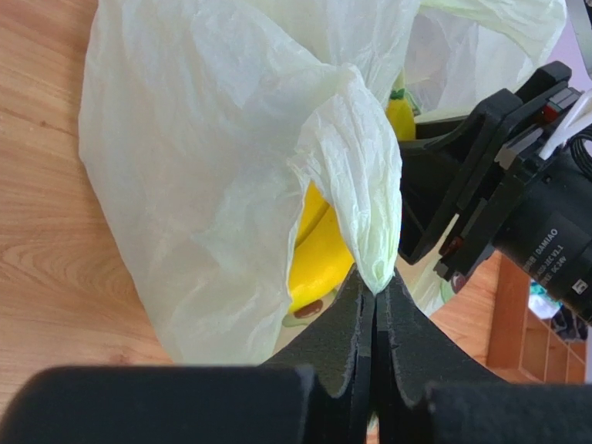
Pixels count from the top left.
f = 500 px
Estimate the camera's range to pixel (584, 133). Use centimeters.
Its depth is about 20 centimeters.
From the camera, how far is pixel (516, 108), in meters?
0.19 meters.
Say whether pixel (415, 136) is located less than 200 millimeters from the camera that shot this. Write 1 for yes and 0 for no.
0
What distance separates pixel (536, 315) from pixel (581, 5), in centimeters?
About 62 centimeters.
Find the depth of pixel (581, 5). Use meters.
0.16 meters, roughly.
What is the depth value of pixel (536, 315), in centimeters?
About 68 centimeters.
